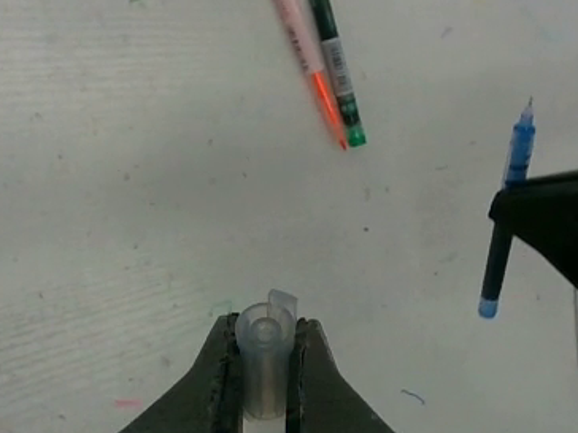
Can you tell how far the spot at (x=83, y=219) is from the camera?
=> around 26.7 cm
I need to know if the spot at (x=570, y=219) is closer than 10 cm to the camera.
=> no
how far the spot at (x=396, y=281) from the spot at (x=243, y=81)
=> around 15.0 cm
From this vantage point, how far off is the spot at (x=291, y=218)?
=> around 32.5 cm
